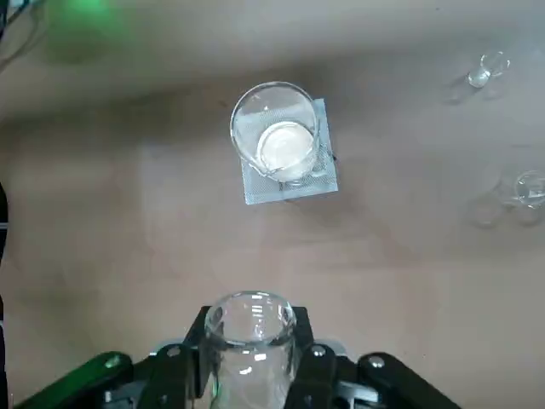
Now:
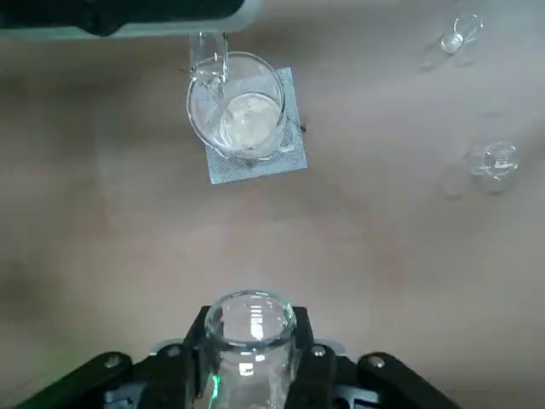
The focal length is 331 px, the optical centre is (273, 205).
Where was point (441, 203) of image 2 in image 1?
[472, 232]
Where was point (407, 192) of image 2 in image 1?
[436, 220]
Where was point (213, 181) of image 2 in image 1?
[248, 202]
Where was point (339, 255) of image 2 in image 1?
[367, 280]
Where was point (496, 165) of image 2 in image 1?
[530, 195]
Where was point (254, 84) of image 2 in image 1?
[291, 113]
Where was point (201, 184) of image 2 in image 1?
[236, 205]
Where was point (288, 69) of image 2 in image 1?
[321, 100]
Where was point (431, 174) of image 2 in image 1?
[461, 202]
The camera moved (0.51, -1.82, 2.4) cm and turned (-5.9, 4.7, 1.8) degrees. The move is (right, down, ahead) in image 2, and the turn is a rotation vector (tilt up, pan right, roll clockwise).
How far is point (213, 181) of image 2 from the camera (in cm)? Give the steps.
Match in image 1: (248, 202)
Lens distortion: small
Corrected for the turn = (248, 202) rotated by (5.9, -4.7, -1.8) degrees = (220, 169)
Disparity in y = 169 - 181 = -12 px
Pixels from centre = 169 - 205 = -36 px
Depth = (focal length · move down - pixels from centre · move ahead) / disparity = (331 · (-1.82) - (-36) · 2.4) / (-12) = (-602.42 - (-86.4)) / (-12) = -516.02 / (-12) = 43.0 cm
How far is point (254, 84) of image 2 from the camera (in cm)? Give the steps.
Match in image 1: (291, 113)
Lens distortion: small
Corrected for the turn = (291, 113) rotated by (5.9, -4.7, -1.8) degrees = (260, 75)
Disparity in y = 75 - 84 = -9 px, too small to triangulate
Depth ≈ 30.8 cm
